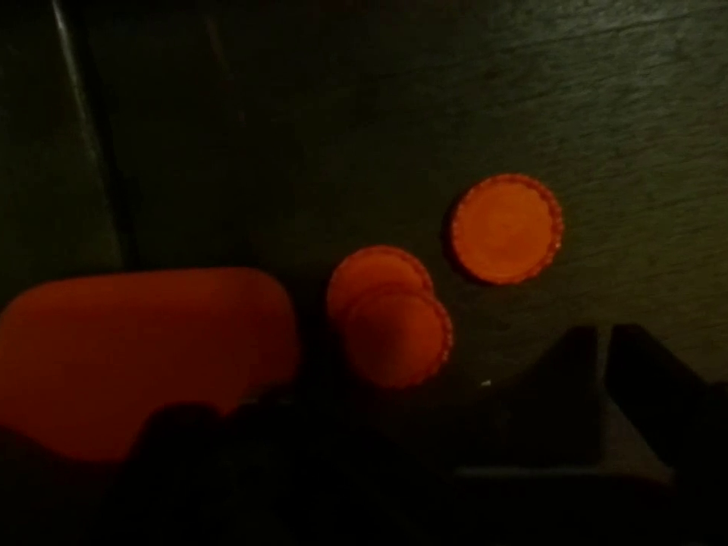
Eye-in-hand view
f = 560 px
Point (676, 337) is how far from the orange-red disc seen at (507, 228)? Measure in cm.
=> About 6.6 centimeters.
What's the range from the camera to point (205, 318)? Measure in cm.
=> About 15.7 centimeters.
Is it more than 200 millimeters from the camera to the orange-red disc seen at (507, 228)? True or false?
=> False.
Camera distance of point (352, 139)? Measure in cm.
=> About 15.5 centimeters.
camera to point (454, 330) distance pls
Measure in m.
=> About 0.169 meters.
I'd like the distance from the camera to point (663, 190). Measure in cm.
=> About 16.0 centimeters.
